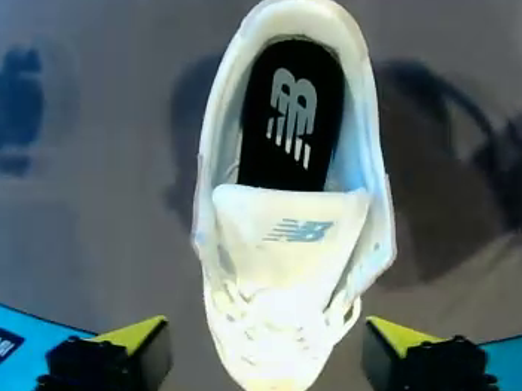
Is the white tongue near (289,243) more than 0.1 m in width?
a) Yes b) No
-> b
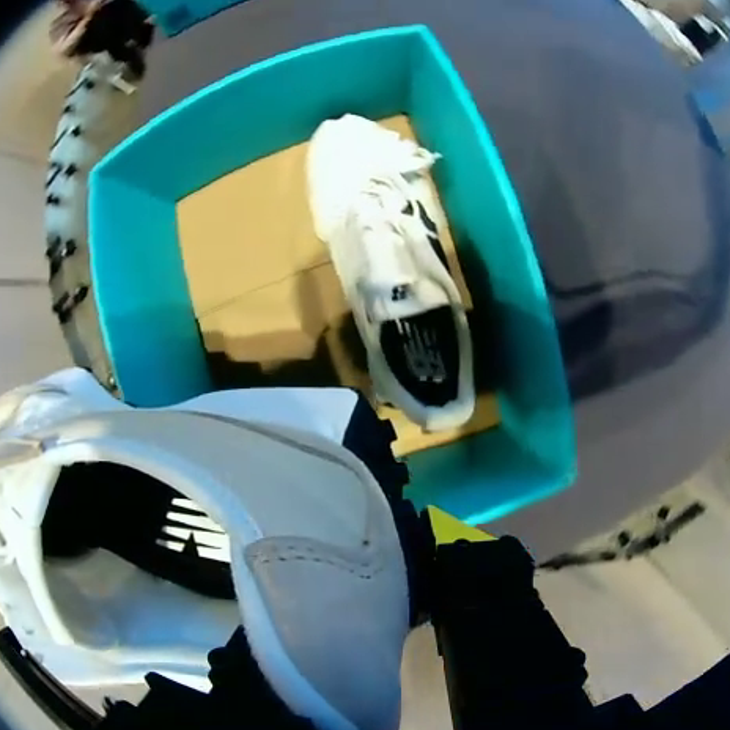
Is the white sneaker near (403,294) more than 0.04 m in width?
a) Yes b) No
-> a
